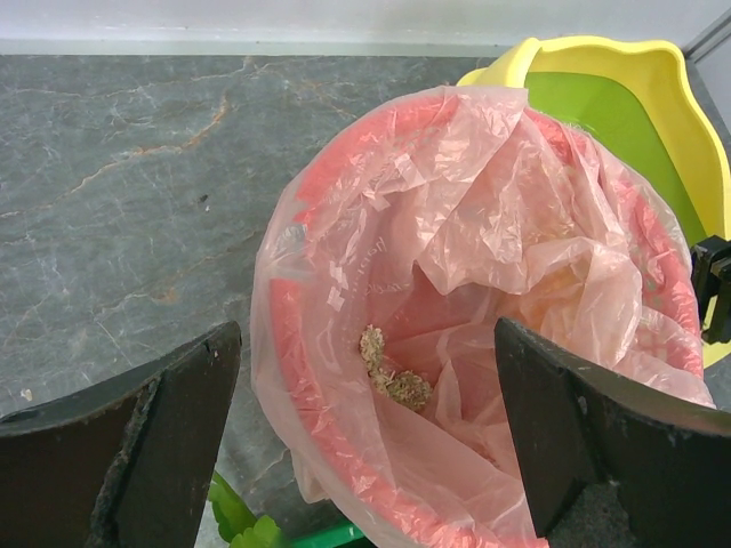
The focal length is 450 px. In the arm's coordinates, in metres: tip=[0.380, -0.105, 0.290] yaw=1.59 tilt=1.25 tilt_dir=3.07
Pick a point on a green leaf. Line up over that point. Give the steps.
Green leaf: at (234, 518)
Going straight down, the gripper lands at: (327, 372)
Offset right in the image ≈ -0.040 m
Offset up in the image ≈ -0.077 m
Image right, in the arm's axes = (cos(yaw), sin(yaw)) = (cos(1.59), sin(1.59)) = (-0.019, 1.000)
Image up, in the arm's axes = (-sin(yaw), cos(yaw)) = (-1.000, -0.019)
Move = offset right · image right + offset up · image up = -0.040 · (-0.019, 1.000) + (-0.077) · (-1.000, -0.019) = (0.078, -0.039) m
Target = tip + move = (0.380, -0.105) + (0.078, -0.039) = (0.458, -0.144) m
Length of the move = √(0.078² + (-0.039)²) = 0.087 m
Lined up already (within 0.02 m)? 0.087 ≥ 0.02, so no
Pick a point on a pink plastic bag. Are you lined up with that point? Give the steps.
Pink plastic bag: at (458, 210)
Going straight down, the gripper lands at: (327, 372)
Offset right in the image ≈ 0.083 m
Offset up in the image ≈ 0.106 m
Image right, in the arm's axes = (cos(yaw), sin(yaw)) = (cos(1.59), sin(1.59)) = (-0.019, 1.000)
Image up, in the arm's axes = (-sin(yaw), cos(yaw)) = (-1.000, -0.019)
Move = offset right · image right + offset up · image up = 0.083 · (-0.019, 1.000) + 0.106 · (-1.000, -0.019) = (-0.108, 0.081) m
Target = tip + move = (0.380, -0.105) + (-0.108, 0.081) = (0.272, -0.024) m
Length of the move = √((-0.108)² + 0.081²) = 0.135 m
Lined up (within 0.02 m)? 0.135 ≥ 0.02, so no
